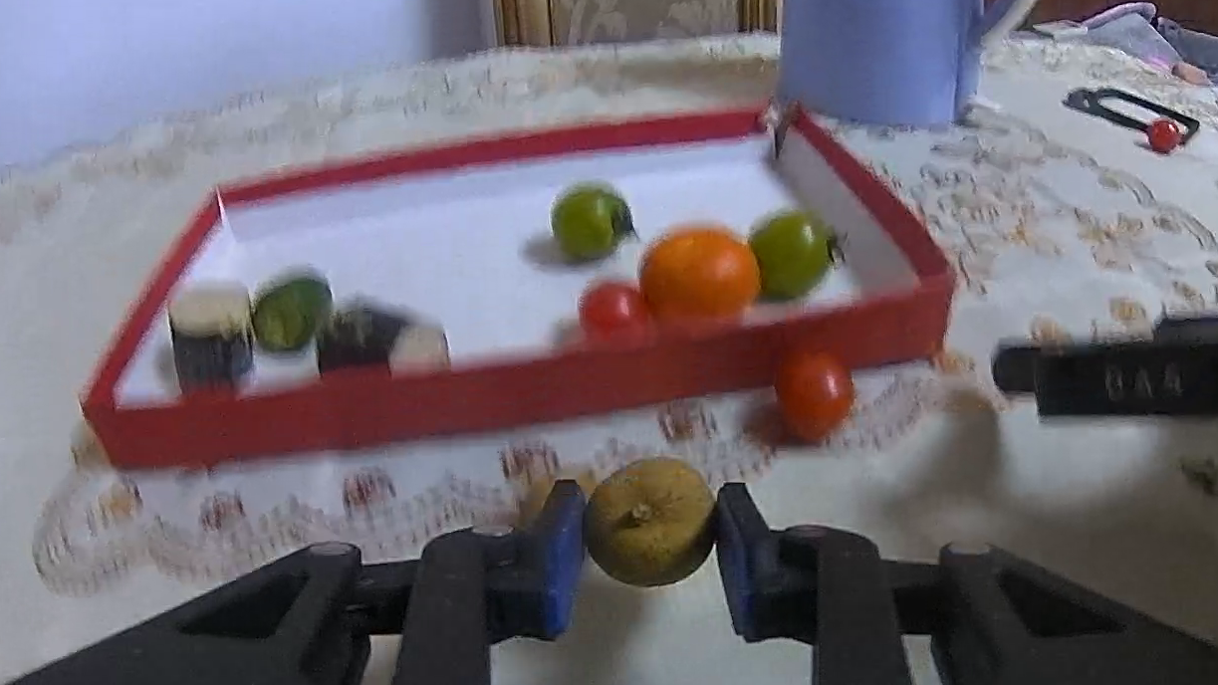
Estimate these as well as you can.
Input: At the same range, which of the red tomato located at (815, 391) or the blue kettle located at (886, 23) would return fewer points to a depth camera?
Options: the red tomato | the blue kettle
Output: the red tomato
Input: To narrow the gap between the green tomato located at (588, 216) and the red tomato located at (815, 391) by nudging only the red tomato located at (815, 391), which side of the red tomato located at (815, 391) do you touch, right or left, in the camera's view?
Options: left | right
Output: right
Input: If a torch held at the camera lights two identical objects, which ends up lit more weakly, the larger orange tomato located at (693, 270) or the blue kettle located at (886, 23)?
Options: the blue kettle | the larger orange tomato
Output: the blue kettle
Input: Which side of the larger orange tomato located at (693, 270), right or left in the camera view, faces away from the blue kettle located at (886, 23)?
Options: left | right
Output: left
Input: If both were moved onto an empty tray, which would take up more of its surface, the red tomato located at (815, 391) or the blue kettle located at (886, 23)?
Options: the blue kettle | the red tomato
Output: the blue kettle
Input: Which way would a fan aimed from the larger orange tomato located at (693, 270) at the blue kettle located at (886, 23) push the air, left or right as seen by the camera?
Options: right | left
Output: right
